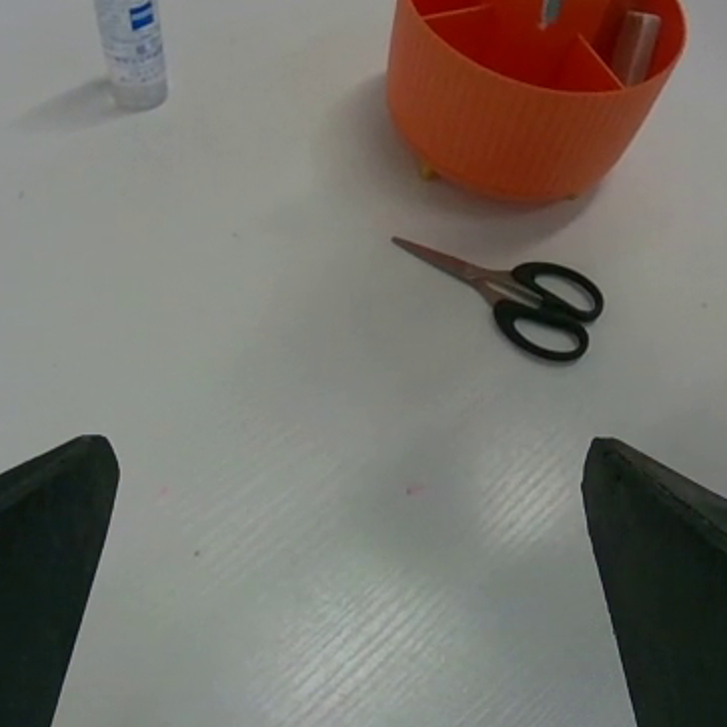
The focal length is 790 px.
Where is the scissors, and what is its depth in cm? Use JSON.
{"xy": [515, 291], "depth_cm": 41.2}
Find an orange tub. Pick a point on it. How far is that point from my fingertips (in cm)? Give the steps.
Where the fingertips would meet: at (345, 452), depth ≈ 14.9 cm
Orange tub: at (511, 105), depth ≈ 36.7 cm
Forward = object depth − fingertip depth = 36.7 − 14.9 = 21.8 cm
Right of the fingertips ≈ 7.0 cm
Down from the fingertips ≈ -13.9 cm
Straight-line distance = √(forward² + right² + down²) = √(21.8² + 7.0² + (-13.9)²) = 26.8 cm
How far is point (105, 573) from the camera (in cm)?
31.6
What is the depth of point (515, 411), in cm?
37.8
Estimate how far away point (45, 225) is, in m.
0.397
